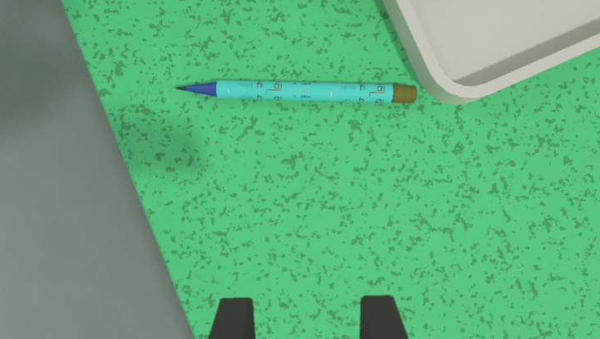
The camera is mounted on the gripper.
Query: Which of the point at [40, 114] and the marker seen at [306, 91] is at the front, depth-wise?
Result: marker seen at [306, 91]
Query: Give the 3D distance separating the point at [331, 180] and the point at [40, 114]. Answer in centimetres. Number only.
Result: 51.6
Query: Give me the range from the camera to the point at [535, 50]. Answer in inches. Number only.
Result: 9.0
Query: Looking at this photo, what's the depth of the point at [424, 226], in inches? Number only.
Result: 9.1
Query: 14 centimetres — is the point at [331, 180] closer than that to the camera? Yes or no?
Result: No.
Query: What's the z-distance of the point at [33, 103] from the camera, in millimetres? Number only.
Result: 536
